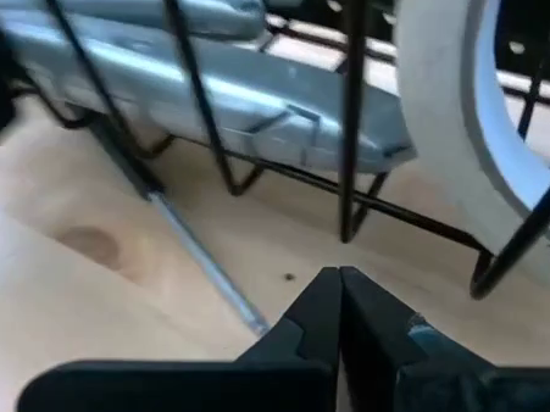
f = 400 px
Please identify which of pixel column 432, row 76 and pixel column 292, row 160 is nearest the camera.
pixel column 432, row 76
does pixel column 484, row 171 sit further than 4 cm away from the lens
Yep
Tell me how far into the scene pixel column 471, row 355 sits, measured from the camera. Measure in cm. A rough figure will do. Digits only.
6
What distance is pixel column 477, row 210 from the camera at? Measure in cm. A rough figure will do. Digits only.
7
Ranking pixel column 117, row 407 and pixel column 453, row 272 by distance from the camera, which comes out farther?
pixel column 453, row 272
